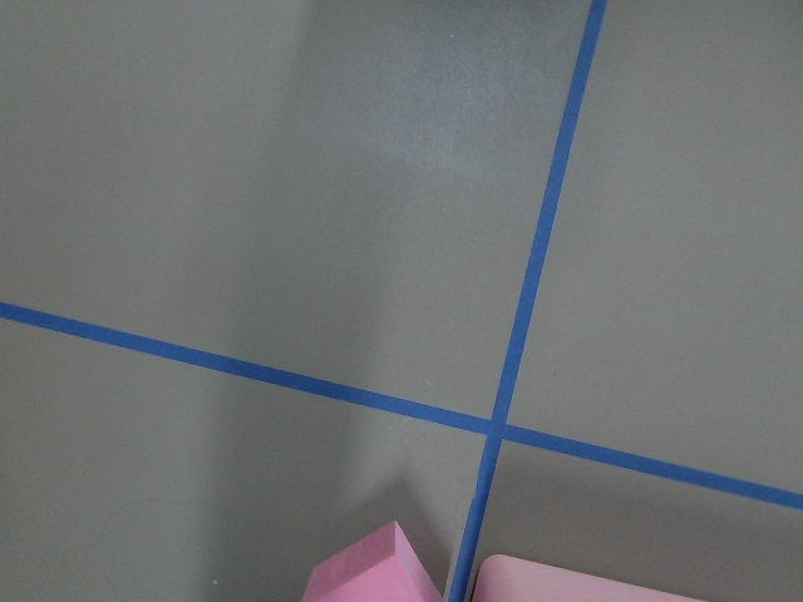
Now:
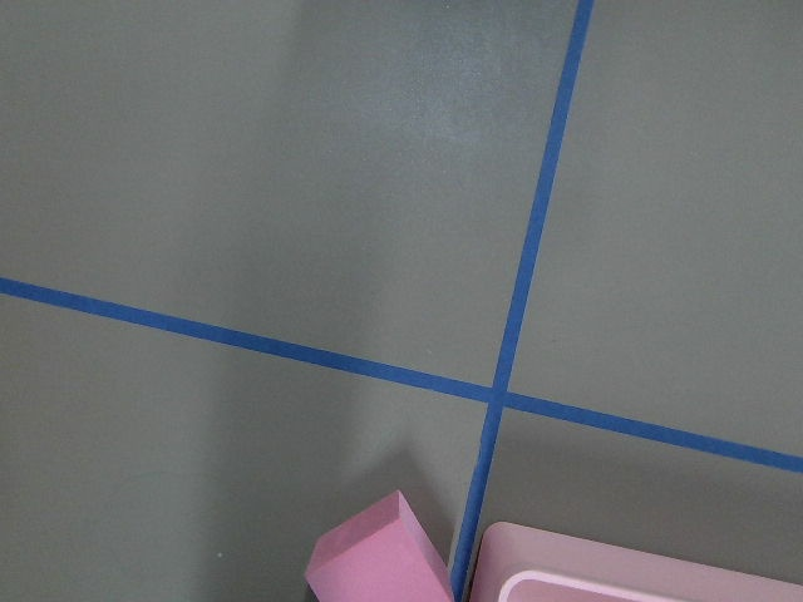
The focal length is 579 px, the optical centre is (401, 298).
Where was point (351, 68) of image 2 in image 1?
[354, 96]
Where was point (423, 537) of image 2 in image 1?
[419, 570]
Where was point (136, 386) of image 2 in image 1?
[133, 413]
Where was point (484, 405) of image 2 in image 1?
[483, 437]
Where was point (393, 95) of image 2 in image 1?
[395, 124]
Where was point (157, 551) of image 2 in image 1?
[153, 578]
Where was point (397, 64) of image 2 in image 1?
[400, 93]
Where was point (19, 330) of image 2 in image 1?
[17, 355]
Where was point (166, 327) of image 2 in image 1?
[164, 354]
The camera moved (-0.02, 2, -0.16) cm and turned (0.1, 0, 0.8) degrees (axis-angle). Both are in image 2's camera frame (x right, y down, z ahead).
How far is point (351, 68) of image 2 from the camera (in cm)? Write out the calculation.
Match in image 1: (354, 96)
Lens distortion: small
Without the rotation = (354, 96) rotated by (-0.1, 0, -0.8) degrees = (351, 98)
Parallax in y = 98 − 68 = 30 px
Pixels from centre = 98 − 298 = -200 px
Depth = (focal length × move down − pixels from centre × move ahead) / parallax = (579 × 2 − (-200) × (-0.16)) / 30 = (1158 − 32) / 30 = 1126 / 30 = 37.5 cm
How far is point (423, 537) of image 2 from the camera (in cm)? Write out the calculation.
Match in image 1: (419, 570)
Lens distortion: small
Without the rotation = (419, 570) rotated by (-0.1, 0, -0.8) degrees = (423, 571)
Parallax in y = 571 − 537 = 34 px
Pixels from centre = 571 − 298 = 273 px
Depth = (focal length × move down − pixels from centre × move ahead) / parallax = (579 × 2 − 273 × (-0.16)) / 34 = (1158 − (-43.68)) / 34 = 1201.68 / 34 = 35.3 cm
